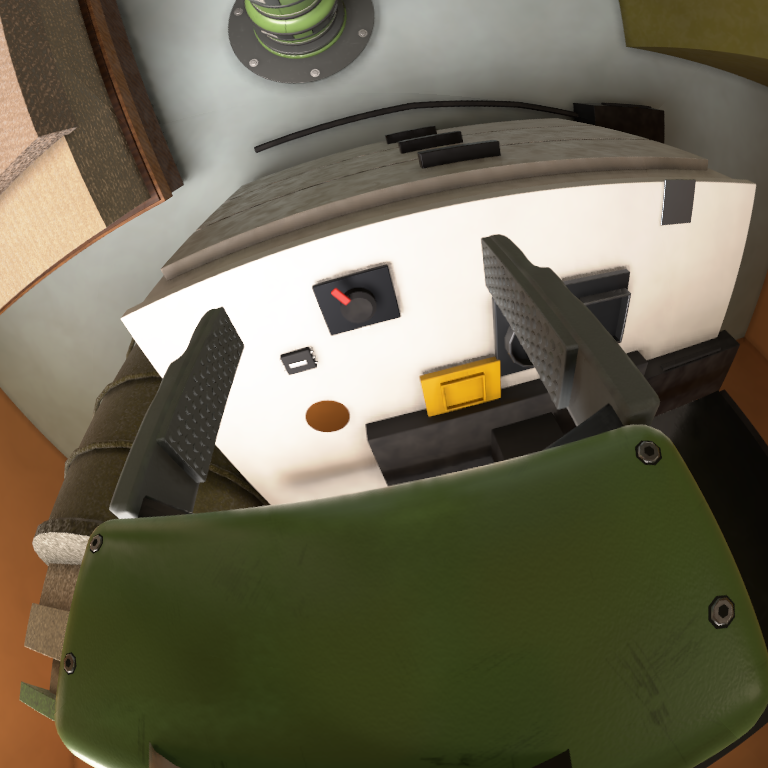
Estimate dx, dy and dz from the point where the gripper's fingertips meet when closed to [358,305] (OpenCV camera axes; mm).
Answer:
(-20, -62, 313)

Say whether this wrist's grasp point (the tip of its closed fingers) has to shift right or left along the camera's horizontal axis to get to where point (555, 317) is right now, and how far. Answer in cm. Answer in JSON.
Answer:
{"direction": "right", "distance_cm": 5.6}

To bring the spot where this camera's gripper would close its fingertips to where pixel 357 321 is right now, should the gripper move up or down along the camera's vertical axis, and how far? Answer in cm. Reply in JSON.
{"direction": "up", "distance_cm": 4.4}

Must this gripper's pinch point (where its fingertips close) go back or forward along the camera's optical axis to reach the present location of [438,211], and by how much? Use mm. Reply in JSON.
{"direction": "forward", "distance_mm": 270}

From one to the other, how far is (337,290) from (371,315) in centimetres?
5.9

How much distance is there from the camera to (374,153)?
2.529 feet

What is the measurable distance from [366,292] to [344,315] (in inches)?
1.63

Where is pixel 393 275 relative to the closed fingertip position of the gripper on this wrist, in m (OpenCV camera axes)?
(0.024, -0.104, 0.323)

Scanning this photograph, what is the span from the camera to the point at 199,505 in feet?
2.140

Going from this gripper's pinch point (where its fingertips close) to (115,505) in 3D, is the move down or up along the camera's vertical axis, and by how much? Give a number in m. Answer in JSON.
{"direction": "down", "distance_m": 0.067}

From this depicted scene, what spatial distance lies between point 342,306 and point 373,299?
40mm

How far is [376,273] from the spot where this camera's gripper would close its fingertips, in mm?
322

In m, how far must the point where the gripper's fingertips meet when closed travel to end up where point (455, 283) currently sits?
0.371

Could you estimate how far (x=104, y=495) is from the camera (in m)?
0.558

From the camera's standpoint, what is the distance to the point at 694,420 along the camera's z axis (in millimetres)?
553

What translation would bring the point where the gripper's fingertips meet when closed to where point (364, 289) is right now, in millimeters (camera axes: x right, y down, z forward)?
(-12, -83, 314)

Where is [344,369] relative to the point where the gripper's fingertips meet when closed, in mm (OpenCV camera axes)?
(-48, 14, 419)

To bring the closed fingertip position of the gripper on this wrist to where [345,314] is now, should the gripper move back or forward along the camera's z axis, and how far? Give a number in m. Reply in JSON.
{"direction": "forward", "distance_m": 0.321}

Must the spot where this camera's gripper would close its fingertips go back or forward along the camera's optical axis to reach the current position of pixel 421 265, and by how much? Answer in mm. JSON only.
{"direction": "forward", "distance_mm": 318}

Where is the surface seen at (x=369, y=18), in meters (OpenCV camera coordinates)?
(-0.041, -1.029, 0.681)
